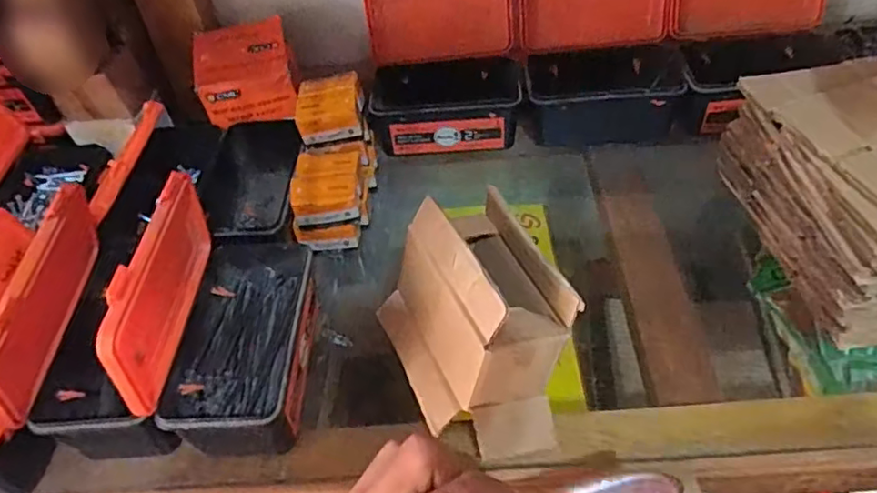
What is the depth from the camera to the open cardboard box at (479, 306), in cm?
40.7
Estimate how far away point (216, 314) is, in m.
0.363
